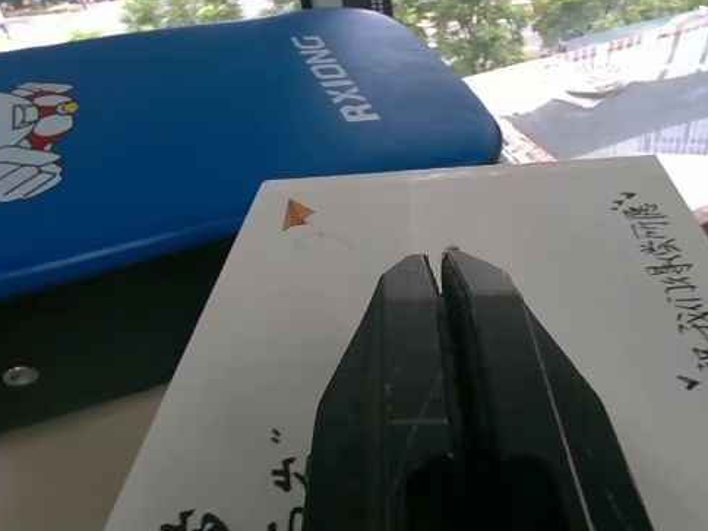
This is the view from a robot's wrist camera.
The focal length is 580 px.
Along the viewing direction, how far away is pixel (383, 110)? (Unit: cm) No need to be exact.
From where the picture was taken, pixel (383, 110) is about 27 centimetres away.
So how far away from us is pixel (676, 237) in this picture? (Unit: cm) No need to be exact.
The z-distance from the camera to pixel (676, 237) is 13 centimetres.
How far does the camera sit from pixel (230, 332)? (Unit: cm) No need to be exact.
Along the camera's viewing axis, pixel (230, 332) is 13 centimetres out.
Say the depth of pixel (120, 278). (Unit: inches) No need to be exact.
The z-distance from the camera to pixel (120, 278) is 8 inches.
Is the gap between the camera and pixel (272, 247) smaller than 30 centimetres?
Yep.
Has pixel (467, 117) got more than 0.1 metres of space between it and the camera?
Yep.
